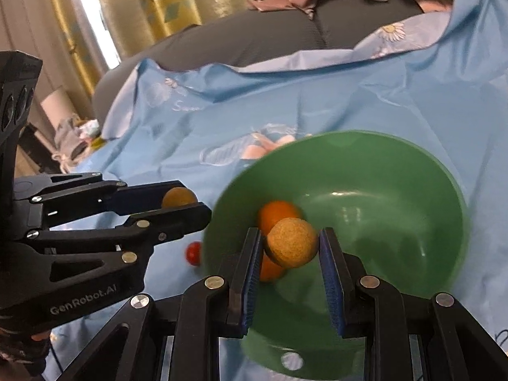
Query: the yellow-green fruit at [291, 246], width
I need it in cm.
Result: 2.4
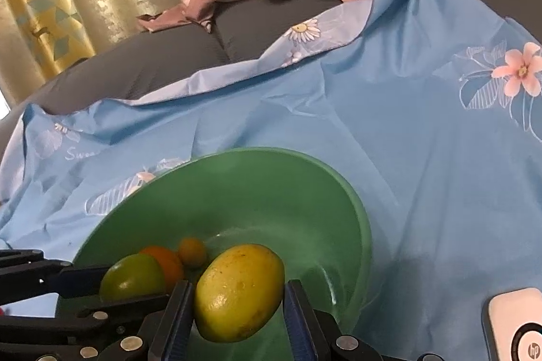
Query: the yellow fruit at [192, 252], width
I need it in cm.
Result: 2.6
